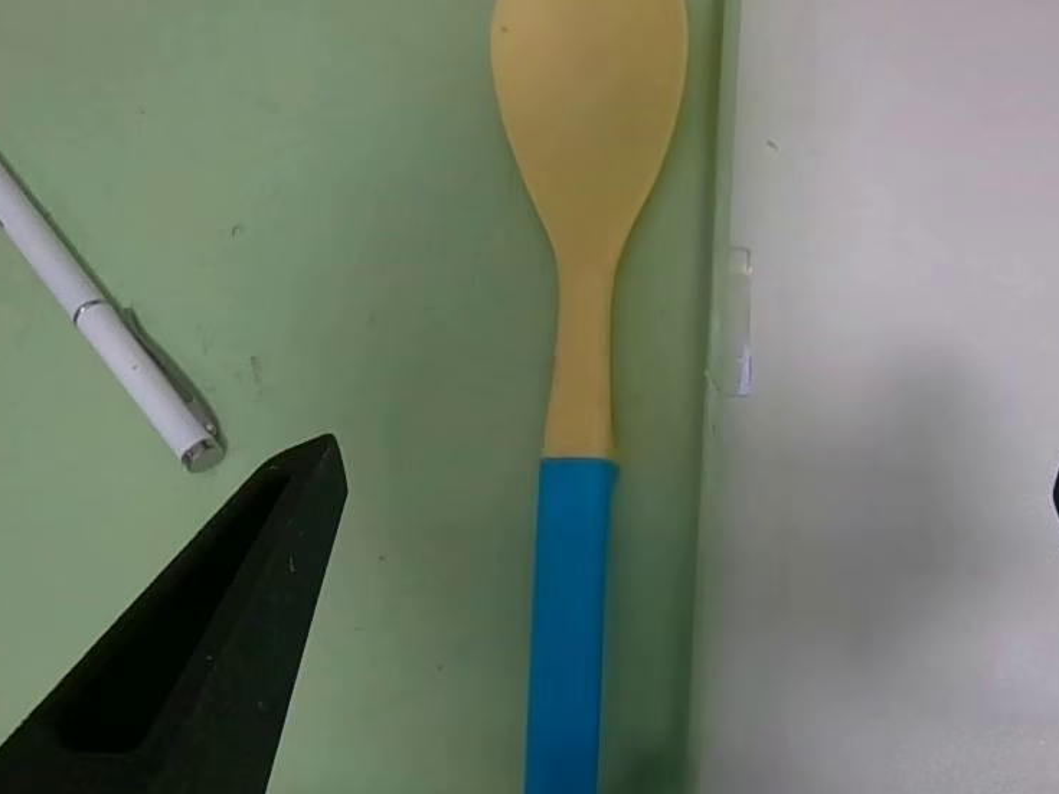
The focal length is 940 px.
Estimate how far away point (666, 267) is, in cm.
19.5
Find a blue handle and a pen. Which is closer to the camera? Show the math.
Blue handle: pixel (572, 479), depth ≈ 18.4 cm
Pen: pixel (195, 443), depth ≈ 21.0 cm
Depths: 18.4 < 21.0
Closer: blue handle
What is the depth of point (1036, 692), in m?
0.180
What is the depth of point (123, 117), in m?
0.224
